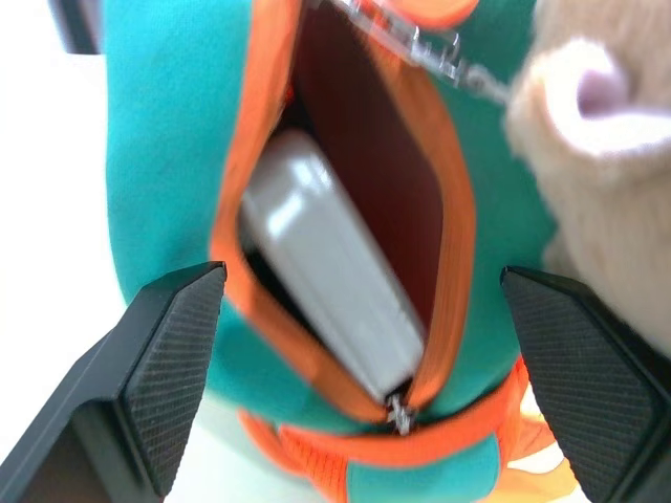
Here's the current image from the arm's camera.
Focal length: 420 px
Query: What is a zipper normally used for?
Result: A zipper is normally used to open and close a bag or garment.
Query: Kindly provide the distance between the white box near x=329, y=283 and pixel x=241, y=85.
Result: 0.049 meters
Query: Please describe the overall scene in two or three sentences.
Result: A teal fabric item with orange edging lies on a pale surface, and its zippered opening reveals a light-coloured, smooth object with rounded edges. Part of a fuzzy tan object is visible at the right, and two dark, ridged gripper fingers extend into view from the lower sides. The image is somewhat blurry and brightly lit.
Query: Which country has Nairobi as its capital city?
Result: Kenya
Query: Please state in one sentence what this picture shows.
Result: The picture shows a close-up view between two dark gripper fingers of an open teal pouch with orange trim, with a pale rectangular object inside it.
